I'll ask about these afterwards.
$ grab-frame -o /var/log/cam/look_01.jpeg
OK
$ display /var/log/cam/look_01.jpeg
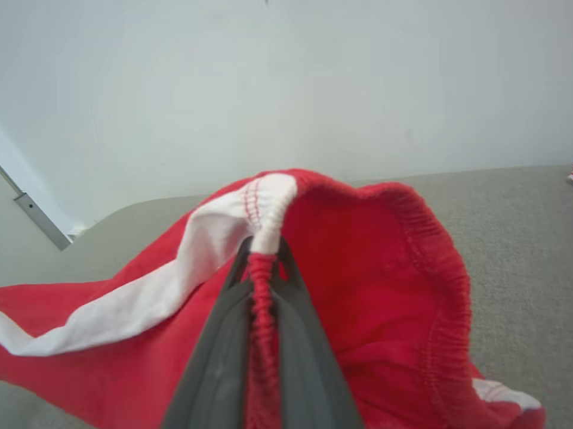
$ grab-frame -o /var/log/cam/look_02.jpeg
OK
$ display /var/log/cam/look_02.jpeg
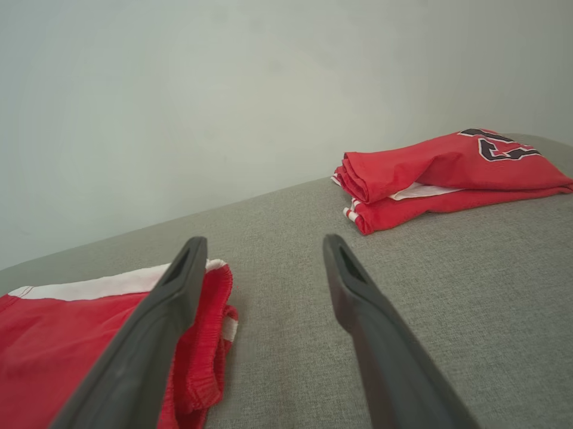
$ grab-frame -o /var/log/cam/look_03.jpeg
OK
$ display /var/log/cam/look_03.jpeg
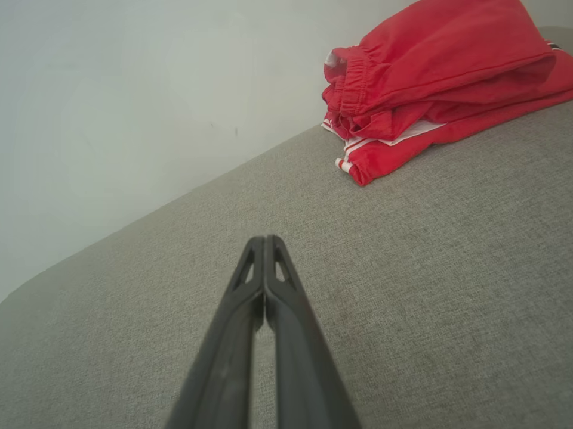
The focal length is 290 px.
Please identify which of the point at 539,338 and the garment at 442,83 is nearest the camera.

point at 539,338

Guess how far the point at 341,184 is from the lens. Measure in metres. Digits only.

0.256

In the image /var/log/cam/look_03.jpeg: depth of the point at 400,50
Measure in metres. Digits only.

0.245

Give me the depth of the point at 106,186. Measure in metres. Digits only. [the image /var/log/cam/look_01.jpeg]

0.773

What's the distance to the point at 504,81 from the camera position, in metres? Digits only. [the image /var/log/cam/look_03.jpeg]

0.206

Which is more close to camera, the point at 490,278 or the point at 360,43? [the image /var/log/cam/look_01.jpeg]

point at 490,278

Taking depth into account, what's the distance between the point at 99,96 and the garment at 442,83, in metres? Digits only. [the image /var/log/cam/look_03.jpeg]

0.507

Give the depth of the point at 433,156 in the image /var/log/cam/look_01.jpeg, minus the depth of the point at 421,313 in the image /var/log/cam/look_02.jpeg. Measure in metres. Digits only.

0.260

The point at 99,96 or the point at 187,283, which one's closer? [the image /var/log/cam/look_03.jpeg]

point at 187,283

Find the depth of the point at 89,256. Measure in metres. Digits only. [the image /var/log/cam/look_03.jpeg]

0.403

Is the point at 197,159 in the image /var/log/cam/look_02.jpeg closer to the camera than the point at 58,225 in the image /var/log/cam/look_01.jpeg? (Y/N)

Y

